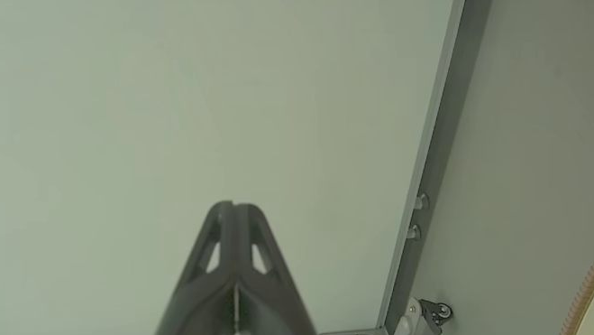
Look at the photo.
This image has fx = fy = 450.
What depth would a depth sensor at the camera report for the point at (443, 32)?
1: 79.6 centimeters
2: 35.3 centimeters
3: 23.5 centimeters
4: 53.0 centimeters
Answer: 1
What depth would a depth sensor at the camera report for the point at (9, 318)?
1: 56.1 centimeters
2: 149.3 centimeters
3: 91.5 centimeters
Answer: 3
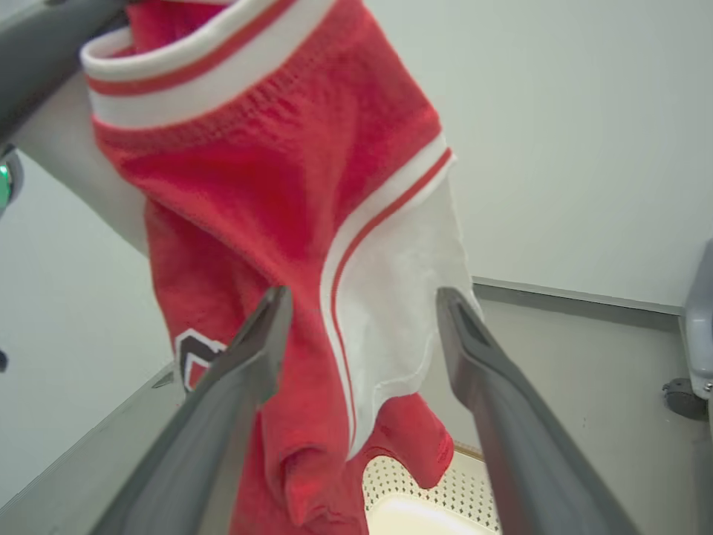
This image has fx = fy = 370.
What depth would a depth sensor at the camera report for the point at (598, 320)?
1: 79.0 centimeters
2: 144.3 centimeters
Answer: 1
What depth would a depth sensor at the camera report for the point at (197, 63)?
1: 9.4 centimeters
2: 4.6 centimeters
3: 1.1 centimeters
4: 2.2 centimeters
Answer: 1
